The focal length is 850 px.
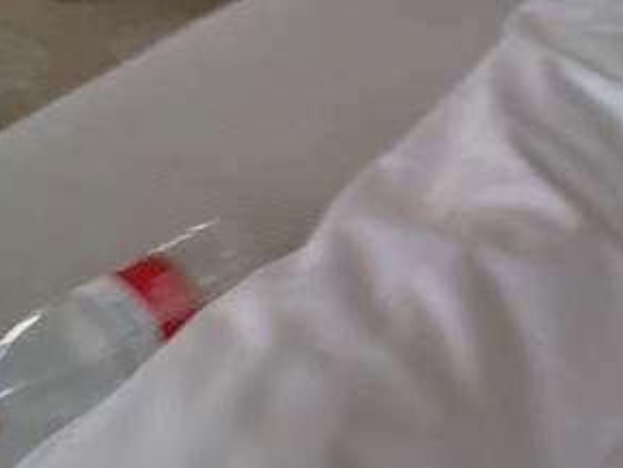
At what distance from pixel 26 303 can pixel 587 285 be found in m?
0.411

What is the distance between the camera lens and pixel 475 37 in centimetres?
107.9

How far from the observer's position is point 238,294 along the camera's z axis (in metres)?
0.345

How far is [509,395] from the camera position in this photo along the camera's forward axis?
0.934 ft

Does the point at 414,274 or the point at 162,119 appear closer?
the point at 414,274

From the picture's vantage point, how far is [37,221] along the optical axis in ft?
2.305

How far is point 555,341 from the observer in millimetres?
310

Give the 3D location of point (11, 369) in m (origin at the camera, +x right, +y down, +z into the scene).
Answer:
(-0.159, 0.075, 0.486)

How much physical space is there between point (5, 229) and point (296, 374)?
0.471 meters

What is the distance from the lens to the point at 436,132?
0.533 metres

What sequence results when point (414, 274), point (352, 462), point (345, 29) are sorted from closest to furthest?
point (352, 462) < point (414, 274) < point (345, 29)

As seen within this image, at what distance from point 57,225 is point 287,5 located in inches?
21.90

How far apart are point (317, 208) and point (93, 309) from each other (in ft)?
0.854

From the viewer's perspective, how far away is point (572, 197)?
389 millimetres

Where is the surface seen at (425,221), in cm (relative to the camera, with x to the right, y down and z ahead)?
(5.1, -0.6, 38.2)

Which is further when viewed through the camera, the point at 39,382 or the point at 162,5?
the point at 162,5

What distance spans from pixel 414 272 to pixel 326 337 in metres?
0.055

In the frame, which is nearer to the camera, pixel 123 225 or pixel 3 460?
pixel 3 460

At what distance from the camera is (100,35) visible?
2.213 meters

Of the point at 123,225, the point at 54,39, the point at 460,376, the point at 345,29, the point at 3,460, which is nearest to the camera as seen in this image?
the point at 460,376

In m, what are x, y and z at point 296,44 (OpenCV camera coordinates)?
(-0.013, -0.215, 1.033)

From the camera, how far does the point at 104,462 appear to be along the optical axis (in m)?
0.249

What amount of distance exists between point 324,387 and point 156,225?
1.465ft
